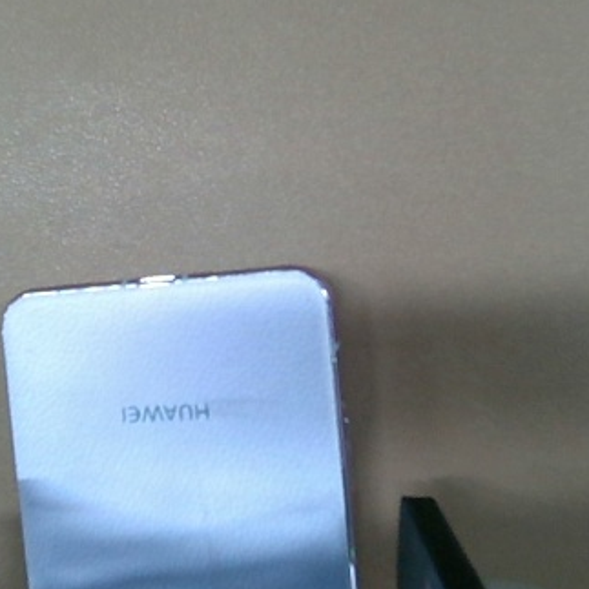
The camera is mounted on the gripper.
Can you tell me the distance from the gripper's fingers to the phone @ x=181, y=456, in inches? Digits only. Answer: 0.8
